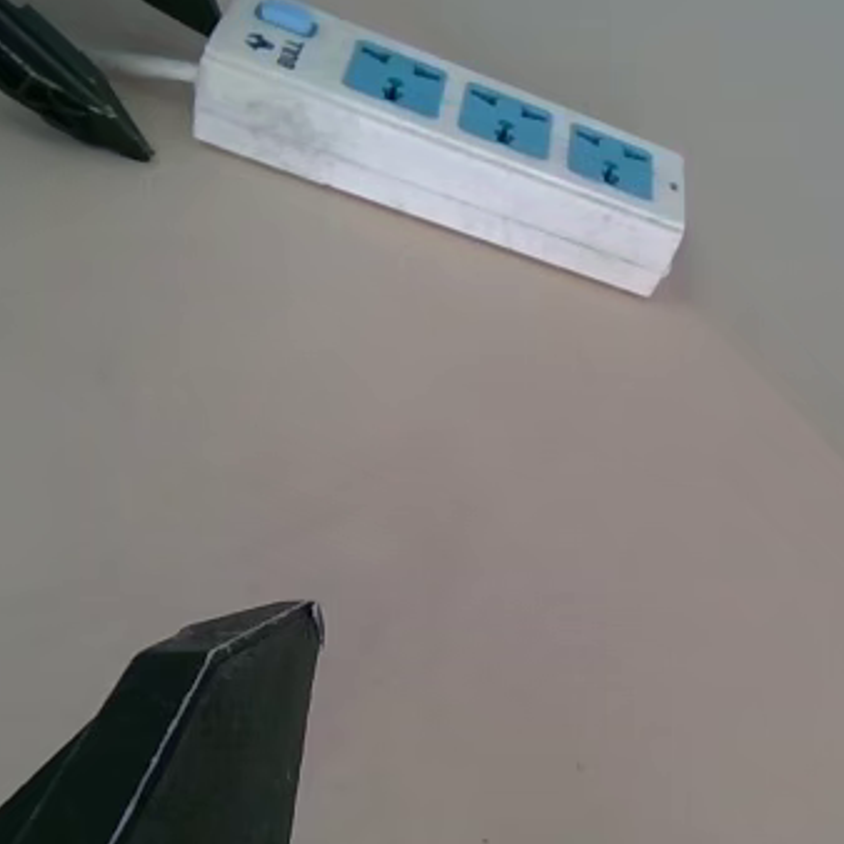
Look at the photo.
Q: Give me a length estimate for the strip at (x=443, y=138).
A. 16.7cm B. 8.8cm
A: A. 16.7cm
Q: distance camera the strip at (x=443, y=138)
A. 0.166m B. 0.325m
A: B. 0.325m
